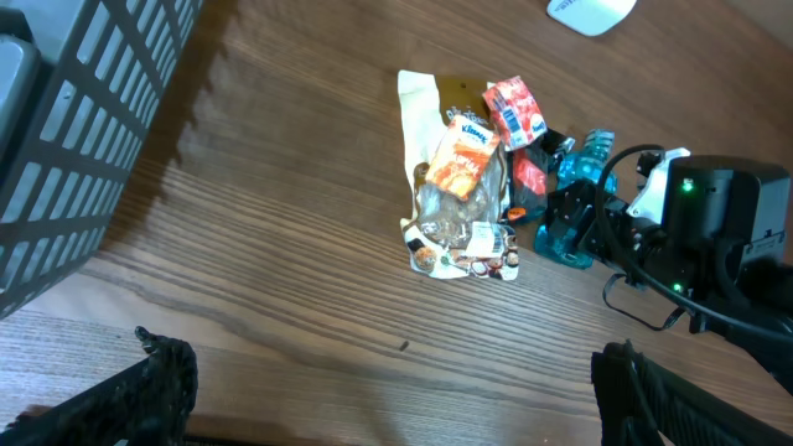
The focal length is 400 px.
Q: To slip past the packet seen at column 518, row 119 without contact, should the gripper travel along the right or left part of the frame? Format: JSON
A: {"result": "left"}
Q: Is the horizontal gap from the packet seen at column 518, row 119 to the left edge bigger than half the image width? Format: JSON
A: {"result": "yes"}
